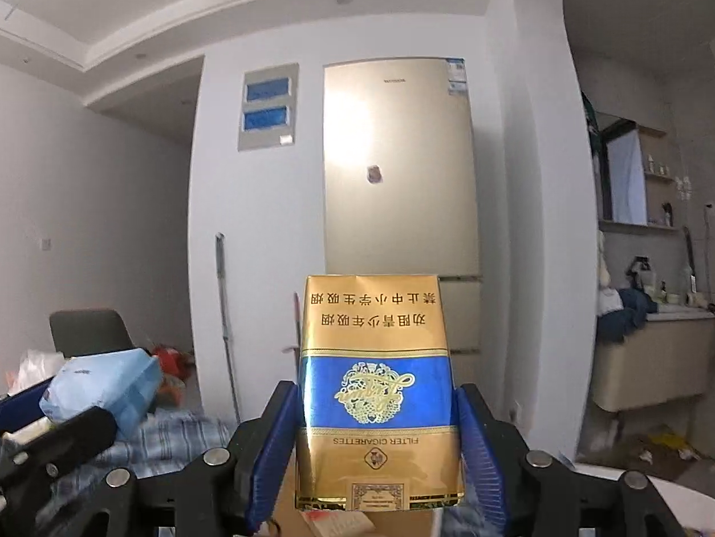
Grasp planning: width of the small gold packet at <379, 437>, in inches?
1.9 in
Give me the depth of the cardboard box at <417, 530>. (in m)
0.328 m
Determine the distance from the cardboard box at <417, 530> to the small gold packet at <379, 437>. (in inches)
12.3 in
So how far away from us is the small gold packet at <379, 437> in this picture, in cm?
10.5 cm
